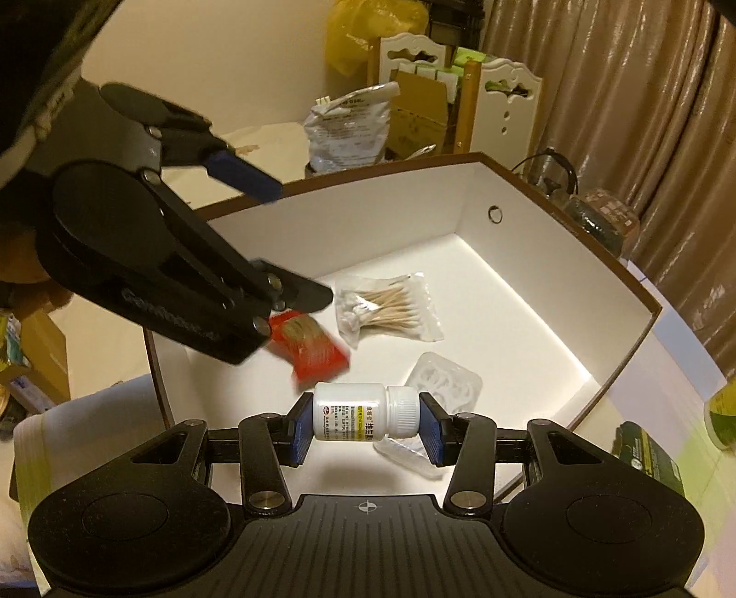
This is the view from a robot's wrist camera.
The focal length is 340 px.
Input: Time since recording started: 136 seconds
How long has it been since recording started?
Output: It has been 136 seconds since recording started.
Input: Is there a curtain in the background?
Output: Yes
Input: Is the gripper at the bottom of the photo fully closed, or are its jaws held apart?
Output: Held apart, partly open
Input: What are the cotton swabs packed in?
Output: A clear plastic bag
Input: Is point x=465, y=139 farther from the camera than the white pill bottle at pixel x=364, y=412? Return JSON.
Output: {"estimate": true}
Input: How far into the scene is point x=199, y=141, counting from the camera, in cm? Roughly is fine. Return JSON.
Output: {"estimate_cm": 15}
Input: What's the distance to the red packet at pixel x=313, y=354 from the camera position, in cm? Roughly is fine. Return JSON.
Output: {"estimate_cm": 26}
